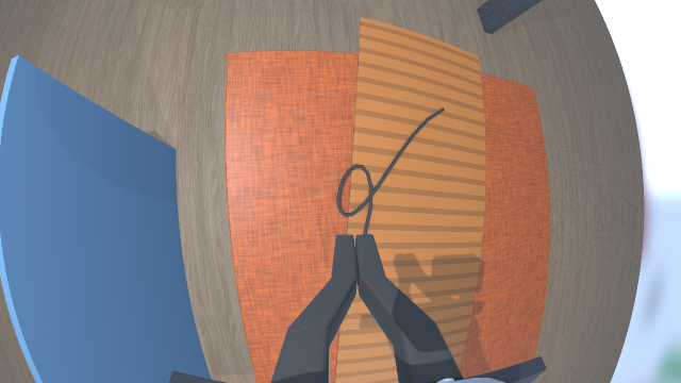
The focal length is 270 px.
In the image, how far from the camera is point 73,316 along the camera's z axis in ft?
0.811

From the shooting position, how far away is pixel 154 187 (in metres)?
0.668

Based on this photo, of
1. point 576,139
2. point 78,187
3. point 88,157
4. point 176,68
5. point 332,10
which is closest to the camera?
point 78,187

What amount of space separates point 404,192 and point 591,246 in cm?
230.3

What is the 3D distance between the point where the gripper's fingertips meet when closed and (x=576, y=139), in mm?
2241

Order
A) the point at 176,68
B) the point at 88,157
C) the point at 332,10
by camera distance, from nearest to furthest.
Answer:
the point at 88,157 < the point at 176,68 < the point at 332,10

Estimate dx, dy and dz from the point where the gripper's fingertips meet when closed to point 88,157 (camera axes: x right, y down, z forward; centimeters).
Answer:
(-47.4, -8.9, 21.5)

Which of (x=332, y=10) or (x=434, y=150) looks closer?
(x=434, y=150)

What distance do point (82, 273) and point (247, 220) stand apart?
13.65 inches

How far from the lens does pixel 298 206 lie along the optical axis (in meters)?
0.325

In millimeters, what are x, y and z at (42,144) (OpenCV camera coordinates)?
(-435, -69, 216)

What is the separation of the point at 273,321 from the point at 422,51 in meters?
0.448

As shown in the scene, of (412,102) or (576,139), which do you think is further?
(576,139)

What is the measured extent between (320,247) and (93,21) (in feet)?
5.049

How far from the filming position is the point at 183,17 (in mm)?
864

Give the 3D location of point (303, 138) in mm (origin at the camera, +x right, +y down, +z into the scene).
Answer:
(-45, -65, 330)

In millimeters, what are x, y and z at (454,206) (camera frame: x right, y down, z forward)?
(170, 23, 377)

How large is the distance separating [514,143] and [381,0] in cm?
108.5

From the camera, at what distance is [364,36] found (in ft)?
1.156

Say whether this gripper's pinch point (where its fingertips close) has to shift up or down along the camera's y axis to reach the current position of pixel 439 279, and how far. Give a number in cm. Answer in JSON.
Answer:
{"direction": "down", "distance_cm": 10.3}

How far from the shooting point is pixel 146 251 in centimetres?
57.3

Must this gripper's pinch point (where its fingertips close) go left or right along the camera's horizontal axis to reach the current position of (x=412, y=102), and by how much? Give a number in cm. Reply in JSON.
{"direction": "right", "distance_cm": 9.6}

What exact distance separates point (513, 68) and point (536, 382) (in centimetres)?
228.6

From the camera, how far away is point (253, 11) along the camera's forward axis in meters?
0.942

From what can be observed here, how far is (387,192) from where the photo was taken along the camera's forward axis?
13.83 inches

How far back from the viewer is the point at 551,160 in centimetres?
135.1
